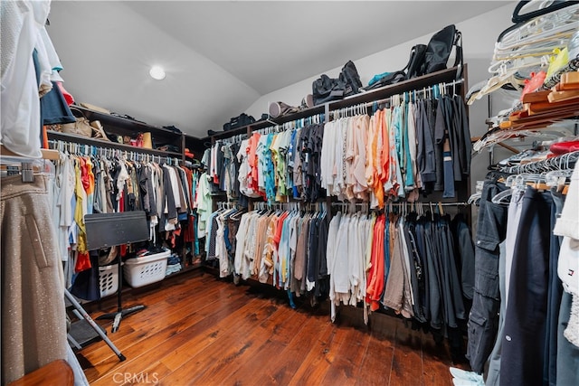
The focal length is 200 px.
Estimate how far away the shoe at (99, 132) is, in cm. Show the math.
Edge pixels: (95, 120), (105, 140)
Real size parallel to the image plane ≈ 25.4 cm
Apparent size = sqrt((105 - 95)^2 + (140 - 120)^2) = 22 px
Depth = focal length * real size / apparent size = 200 * 25.4 / 22 = 230.9 cm
